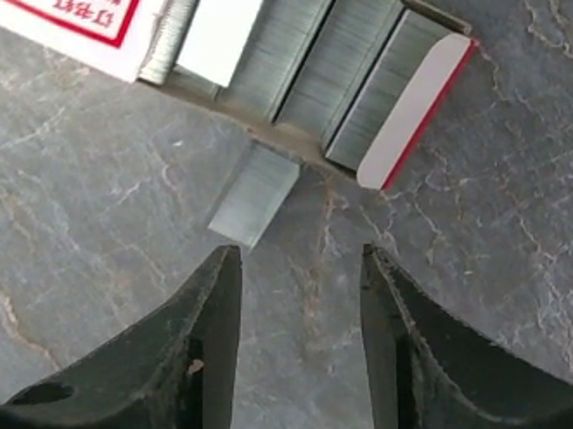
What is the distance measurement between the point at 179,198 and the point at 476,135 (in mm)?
71

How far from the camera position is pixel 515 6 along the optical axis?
138mm

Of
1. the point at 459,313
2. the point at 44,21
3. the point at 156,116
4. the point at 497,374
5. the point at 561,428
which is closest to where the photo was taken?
the point at 561,428

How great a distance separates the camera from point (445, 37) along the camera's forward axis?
0.13 meters

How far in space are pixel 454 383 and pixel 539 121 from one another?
0.09 m

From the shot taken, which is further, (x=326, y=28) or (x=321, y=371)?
(x=321, y=371)

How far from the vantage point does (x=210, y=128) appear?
0.500ft

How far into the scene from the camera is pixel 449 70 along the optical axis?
13.3 cm

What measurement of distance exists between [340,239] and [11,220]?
0.08 m

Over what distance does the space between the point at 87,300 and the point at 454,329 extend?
10.9 centimetres

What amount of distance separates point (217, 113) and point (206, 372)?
6.7cm

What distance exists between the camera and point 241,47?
0.14 m

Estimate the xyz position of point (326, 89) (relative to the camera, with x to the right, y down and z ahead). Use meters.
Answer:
(0.008, -0.027, 0.141)

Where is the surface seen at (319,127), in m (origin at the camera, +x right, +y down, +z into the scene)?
(0.007, -0.019, 0.146)

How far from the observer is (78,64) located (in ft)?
0.48

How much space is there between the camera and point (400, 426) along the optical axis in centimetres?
8.1

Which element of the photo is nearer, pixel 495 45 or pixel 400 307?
pixel 400 307

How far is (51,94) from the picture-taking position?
5.86 inches

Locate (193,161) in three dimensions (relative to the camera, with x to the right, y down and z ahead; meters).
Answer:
(-0.021, -0.012, 0.157)

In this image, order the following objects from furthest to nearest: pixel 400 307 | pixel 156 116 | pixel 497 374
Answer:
pixel 156 116
pixel 400 307
pixel 497 374

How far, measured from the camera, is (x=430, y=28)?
13.2cm

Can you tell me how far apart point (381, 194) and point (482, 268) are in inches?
1.35

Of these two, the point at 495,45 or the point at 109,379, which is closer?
the point at 109,379
